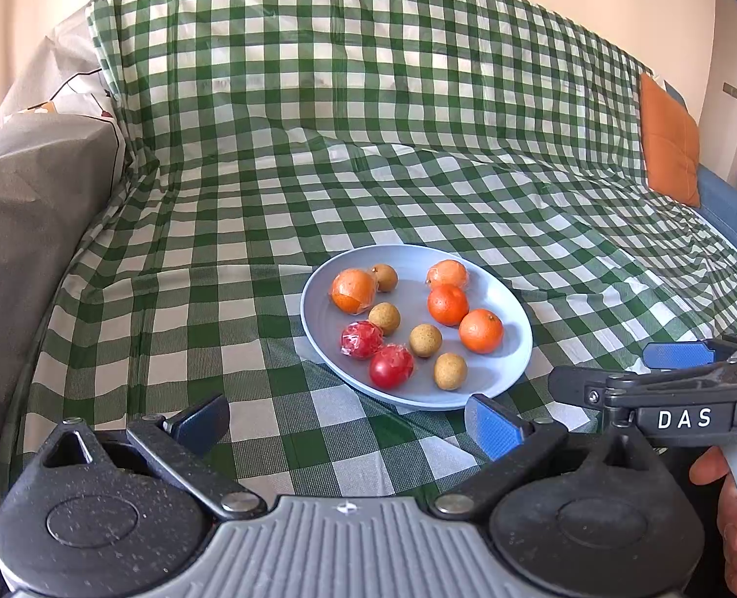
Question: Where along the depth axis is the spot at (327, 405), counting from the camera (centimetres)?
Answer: About 24 cm.

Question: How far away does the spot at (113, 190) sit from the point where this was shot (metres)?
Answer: About 0.42 m.

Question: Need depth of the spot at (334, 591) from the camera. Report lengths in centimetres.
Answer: About 4 cm.

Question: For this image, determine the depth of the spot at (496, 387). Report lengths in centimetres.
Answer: About 25 cm.

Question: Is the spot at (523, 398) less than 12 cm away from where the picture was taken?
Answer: No.

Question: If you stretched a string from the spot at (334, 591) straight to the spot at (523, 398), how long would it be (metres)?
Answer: About 0.26 m.

